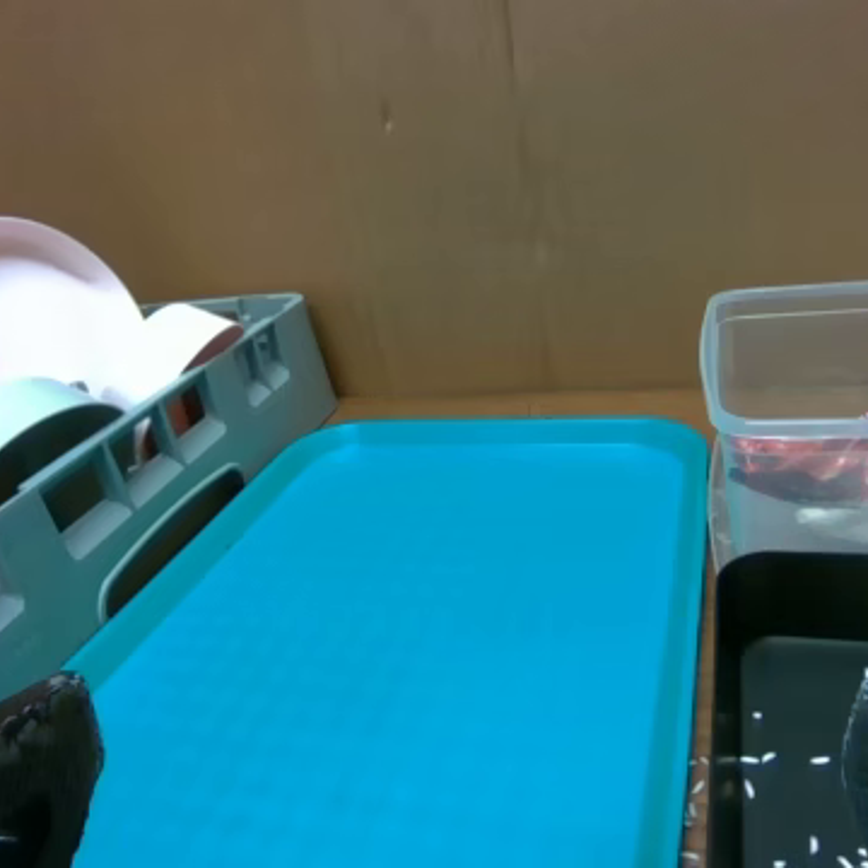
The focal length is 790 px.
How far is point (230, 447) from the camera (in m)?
0.54
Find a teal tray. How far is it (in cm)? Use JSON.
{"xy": [391, 673], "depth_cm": 37.2}
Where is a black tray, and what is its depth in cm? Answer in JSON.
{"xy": [816, 611], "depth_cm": 34.5}
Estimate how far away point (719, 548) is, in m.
0.39
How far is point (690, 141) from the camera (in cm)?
53.6
